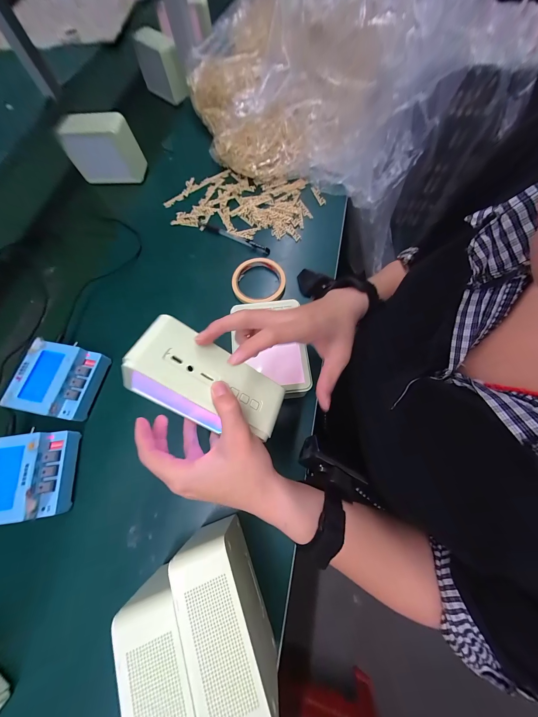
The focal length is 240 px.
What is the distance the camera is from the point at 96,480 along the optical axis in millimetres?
361

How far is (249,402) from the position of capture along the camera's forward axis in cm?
21.9

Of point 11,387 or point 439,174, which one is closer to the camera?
point 11,387

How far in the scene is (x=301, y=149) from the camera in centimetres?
50.3

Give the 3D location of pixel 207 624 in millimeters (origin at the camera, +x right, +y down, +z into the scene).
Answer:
(-52, 222, 204)

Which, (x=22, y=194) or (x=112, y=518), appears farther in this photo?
(x=22, y=194)

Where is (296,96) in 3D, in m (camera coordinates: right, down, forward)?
(0.057, -0.552, 0.514)

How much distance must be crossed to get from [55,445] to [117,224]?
0.43m

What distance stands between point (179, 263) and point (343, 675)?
4.351ft

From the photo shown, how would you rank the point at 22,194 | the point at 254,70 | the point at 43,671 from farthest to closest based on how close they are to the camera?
the point at 254,70 > the point at 22,194 > the point at 43,671

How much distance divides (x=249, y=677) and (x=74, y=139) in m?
0.87

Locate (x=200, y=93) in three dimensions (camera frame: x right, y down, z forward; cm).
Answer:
(-16.0, -62.1, 57.2)

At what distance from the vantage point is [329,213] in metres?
0.49

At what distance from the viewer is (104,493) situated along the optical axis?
357 millimetres

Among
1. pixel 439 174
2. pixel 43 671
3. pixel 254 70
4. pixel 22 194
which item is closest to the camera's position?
pixel 43 671

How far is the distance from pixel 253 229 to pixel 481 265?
1.375 feet

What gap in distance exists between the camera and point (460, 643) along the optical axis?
0.20 metres

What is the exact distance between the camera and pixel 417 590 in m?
0.22

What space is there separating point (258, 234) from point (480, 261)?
0.40 metres

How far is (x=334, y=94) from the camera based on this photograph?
499 millimetres

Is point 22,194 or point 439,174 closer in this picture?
point 22,194

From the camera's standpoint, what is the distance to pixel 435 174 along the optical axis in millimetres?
724

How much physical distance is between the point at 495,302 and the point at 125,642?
0.38 metres
